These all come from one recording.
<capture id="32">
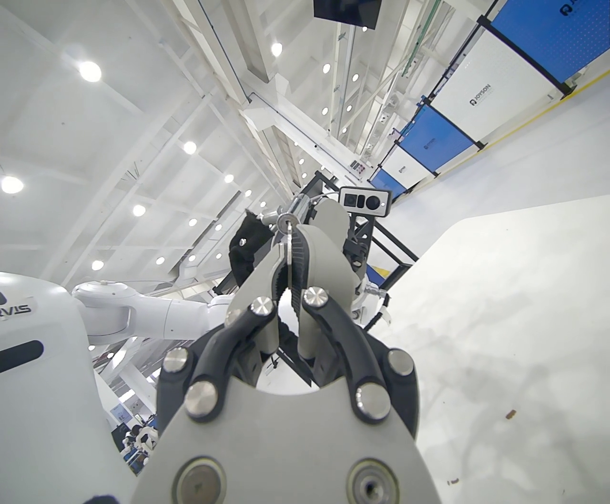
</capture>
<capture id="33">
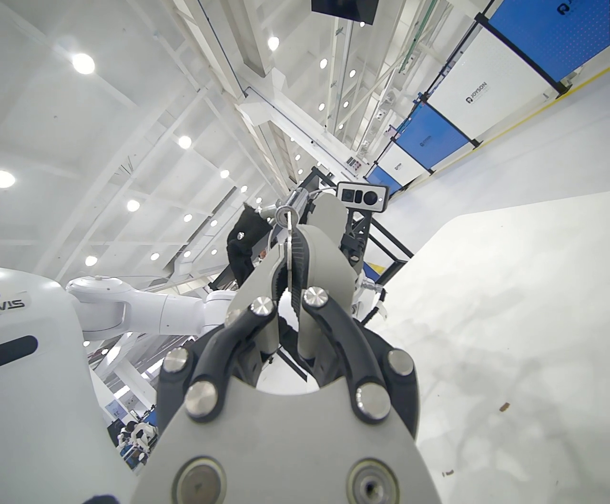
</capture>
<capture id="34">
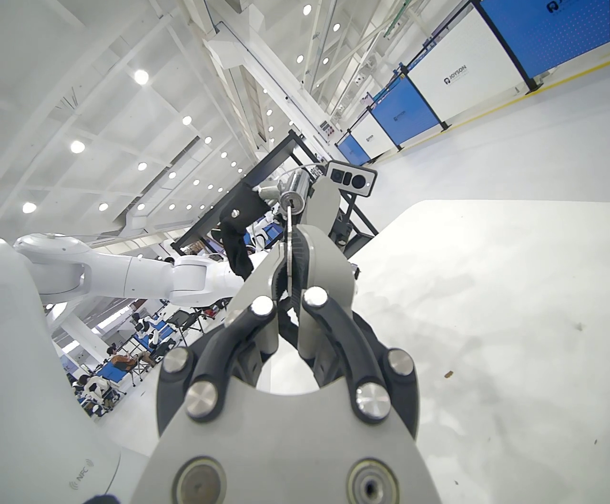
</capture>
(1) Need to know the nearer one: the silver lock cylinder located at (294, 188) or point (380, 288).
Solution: the silver lock cylinder located at (294, 188)
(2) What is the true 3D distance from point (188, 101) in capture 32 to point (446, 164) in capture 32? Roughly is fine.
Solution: 4.7 m
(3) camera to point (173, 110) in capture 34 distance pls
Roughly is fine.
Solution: 4.2 m
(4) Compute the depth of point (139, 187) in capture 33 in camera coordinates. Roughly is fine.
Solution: 3.8 m
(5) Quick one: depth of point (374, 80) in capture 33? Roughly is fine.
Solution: 5.6 m
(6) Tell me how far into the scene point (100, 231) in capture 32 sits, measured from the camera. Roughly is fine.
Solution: 3.6 m
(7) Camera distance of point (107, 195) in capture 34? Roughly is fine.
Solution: 4.6 m
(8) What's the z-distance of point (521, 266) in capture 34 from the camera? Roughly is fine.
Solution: 0.3 m
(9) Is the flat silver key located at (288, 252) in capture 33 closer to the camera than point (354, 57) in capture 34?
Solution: yes
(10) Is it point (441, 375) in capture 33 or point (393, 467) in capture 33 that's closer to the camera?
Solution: point (393, 467) in capture 33
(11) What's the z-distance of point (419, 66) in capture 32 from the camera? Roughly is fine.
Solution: 4.4 m
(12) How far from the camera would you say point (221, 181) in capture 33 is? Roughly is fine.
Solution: 5.4 m
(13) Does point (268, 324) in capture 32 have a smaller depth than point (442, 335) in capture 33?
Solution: yes
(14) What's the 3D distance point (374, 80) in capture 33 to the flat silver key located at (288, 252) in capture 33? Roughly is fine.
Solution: 7.1 m
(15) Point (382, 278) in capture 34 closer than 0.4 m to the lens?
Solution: no
